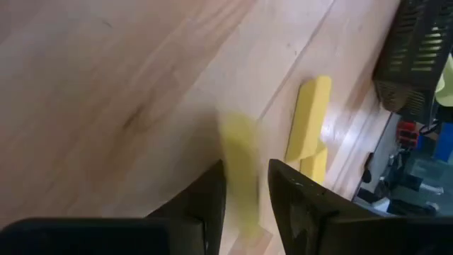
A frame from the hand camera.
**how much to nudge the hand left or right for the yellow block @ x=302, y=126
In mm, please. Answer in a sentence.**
The left/right gap between the gripper fingers and the yellow block @ x=302, y=126 measures 29 millimeters right.

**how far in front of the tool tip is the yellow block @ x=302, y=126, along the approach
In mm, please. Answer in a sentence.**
Projected onto the approach axis, the distance from the fingertips to the yellow block @ x=302, y=126 comes to 17 millimeters.

